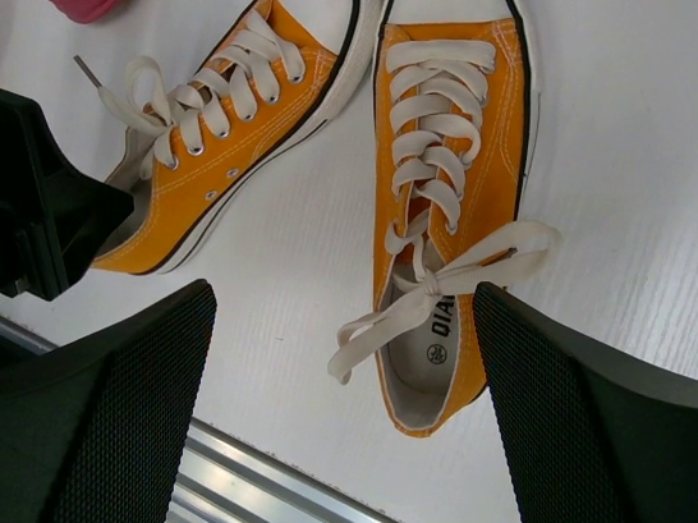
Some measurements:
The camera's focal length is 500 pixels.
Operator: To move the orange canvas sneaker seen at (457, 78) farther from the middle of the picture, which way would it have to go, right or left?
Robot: Right
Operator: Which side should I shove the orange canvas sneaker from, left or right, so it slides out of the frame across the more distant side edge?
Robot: Right
